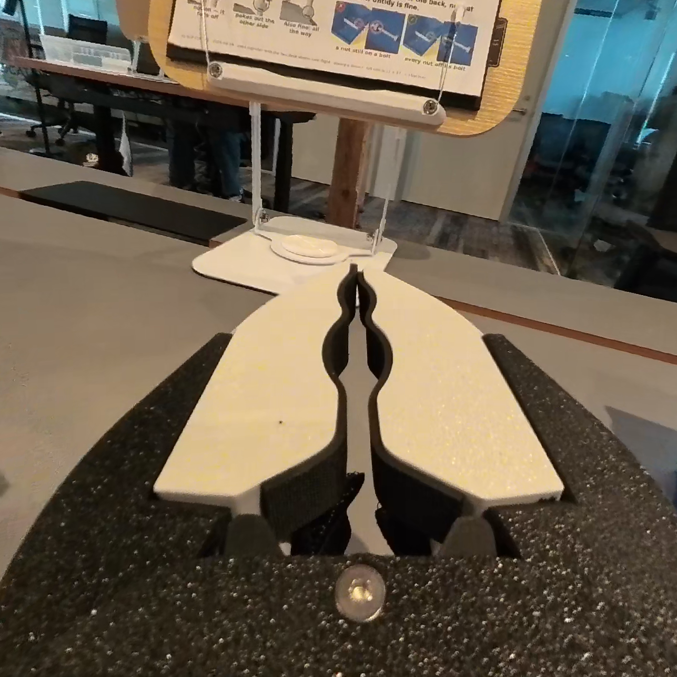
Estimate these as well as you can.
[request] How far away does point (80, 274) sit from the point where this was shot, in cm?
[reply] About 36.0 cm.
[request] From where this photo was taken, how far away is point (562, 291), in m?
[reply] About 0.476 m.
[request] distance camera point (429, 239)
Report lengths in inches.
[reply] About 112.1 in.
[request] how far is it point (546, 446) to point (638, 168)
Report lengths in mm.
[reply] About 3902 mm.
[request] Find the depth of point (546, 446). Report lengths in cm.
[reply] About 7.0 cm.
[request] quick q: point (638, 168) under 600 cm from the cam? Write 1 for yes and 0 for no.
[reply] 1
